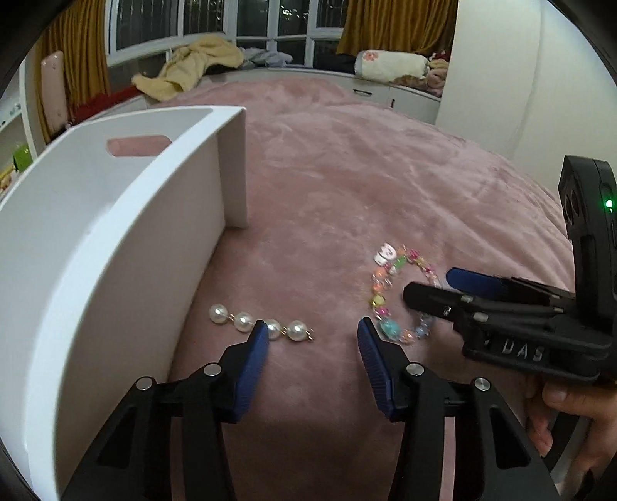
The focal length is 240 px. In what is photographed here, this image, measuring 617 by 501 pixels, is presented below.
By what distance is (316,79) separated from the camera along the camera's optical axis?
1.637 feet

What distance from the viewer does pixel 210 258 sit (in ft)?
0.53

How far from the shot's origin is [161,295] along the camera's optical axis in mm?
94

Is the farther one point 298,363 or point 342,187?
point 342,187

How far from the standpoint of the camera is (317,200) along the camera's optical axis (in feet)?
0.69

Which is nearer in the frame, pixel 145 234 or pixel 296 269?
pixel 145 234

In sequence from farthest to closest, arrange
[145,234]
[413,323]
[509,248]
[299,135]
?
[299,135], [509,248], [413,323], [145,234]

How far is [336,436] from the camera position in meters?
0.10

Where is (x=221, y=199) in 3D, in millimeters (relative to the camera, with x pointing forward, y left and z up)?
(155, 64, 48)

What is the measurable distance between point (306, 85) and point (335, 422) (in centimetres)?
64.2

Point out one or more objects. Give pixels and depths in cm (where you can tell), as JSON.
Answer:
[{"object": "white box", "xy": [116, 231], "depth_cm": 5.1}, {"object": "short pearl strand", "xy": [243, 321]}, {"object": "colourful bead bracelet", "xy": [380, 276]}]

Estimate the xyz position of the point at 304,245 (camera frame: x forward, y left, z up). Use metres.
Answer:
(0.175, 0.005, 0.015)

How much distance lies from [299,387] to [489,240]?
239mm

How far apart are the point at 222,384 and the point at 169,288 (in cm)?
5.9

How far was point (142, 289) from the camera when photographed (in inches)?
2.96

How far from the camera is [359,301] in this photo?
5.91 inches

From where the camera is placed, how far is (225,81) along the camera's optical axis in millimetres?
1256

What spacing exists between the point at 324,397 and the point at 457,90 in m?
1.17
